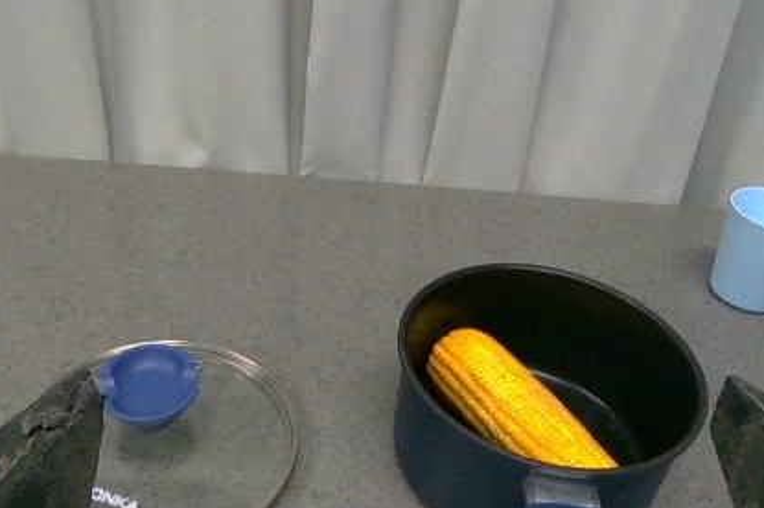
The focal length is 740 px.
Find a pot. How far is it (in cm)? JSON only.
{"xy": [615, 363], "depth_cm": 46.0}
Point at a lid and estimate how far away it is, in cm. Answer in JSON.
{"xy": [190, 473], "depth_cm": 42.0}
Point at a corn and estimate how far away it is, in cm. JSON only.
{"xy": [485, 381], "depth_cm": 42.3}
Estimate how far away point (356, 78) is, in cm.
67.3
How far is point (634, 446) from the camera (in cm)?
44.3
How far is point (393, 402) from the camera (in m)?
0.486
